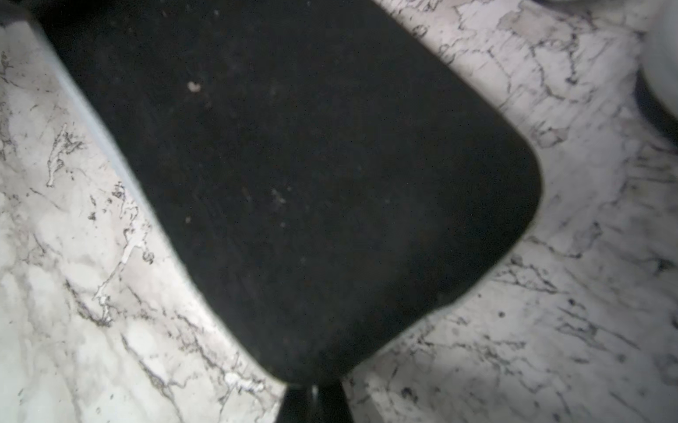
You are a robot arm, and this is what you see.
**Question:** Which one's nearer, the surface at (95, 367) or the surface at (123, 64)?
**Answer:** The surface at (123, 64)

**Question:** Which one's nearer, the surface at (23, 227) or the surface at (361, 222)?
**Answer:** The surface at (361, 222)

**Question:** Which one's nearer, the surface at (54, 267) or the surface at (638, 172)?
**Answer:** The surface at (638, 172)

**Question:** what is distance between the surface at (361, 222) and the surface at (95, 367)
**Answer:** 131 millimetres

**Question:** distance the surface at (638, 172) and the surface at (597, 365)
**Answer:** 56 millimetres

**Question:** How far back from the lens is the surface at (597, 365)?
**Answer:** 94 millimetres

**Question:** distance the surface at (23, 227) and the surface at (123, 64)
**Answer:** 114 millimetres

